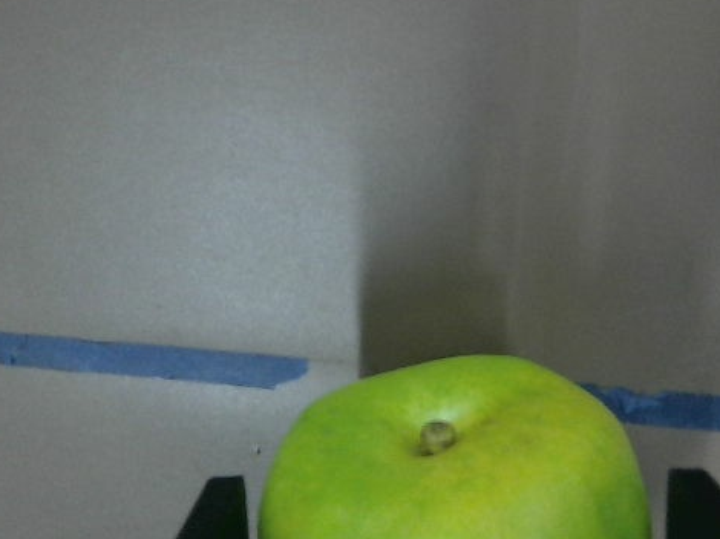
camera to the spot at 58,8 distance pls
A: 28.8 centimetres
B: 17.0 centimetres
B
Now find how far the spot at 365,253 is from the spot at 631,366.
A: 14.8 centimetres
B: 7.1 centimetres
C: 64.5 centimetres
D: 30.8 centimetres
B
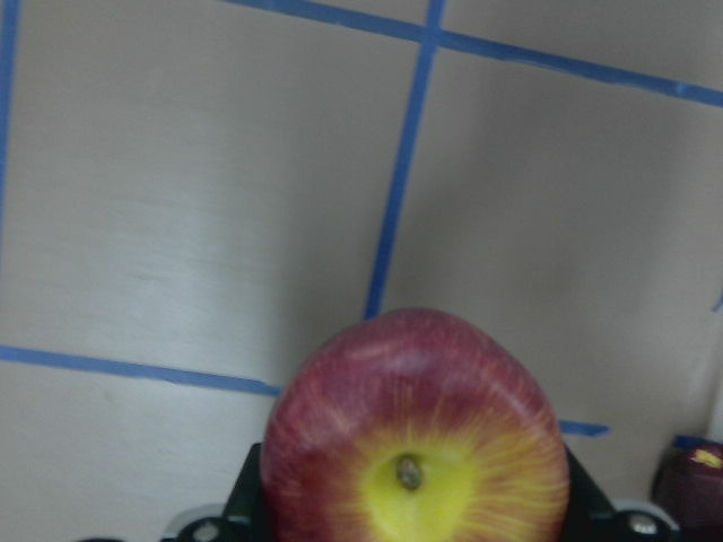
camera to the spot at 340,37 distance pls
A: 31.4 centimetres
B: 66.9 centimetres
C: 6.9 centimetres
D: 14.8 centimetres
A
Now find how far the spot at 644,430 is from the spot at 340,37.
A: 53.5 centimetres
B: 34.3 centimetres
B
